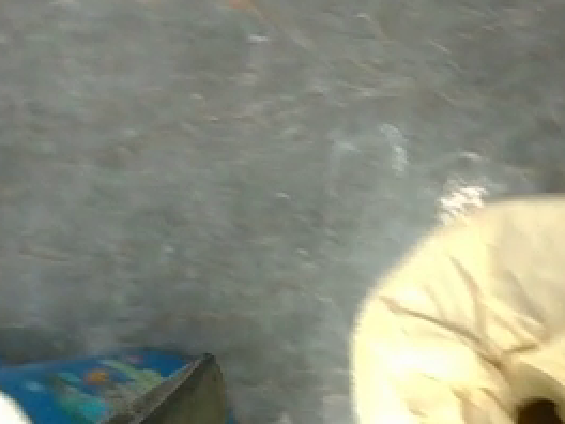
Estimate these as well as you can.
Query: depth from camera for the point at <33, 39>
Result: approximately 442 millimetres
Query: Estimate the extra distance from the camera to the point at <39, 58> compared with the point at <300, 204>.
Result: approximately 76 millimetres
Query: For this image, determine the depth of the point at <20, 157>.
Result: approximately 445 millimetres
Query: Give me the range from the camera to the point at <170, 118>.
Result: approximately 399 millimetres
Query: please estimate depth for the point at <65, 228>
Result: approximately 429 millimetres
